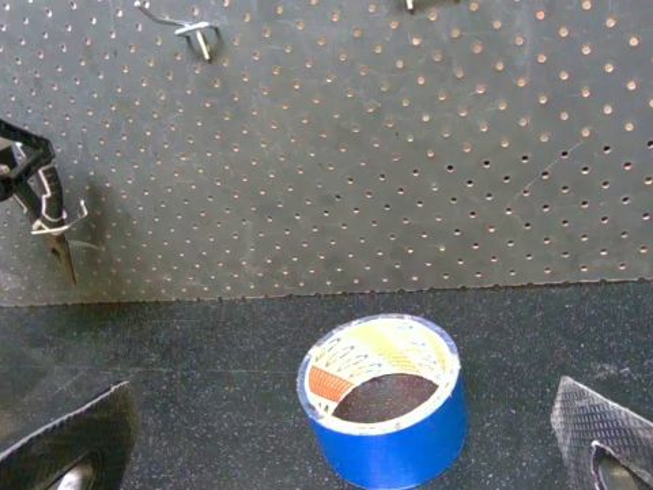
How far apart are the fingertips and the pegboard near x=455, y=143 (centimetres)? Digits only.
25.6
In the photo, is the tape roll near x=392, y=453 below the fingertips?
yep
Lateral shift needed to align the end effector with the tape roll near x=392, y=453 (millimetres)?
right by 21
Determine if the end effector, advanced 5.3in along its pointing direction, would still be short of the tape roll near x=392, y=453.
nope
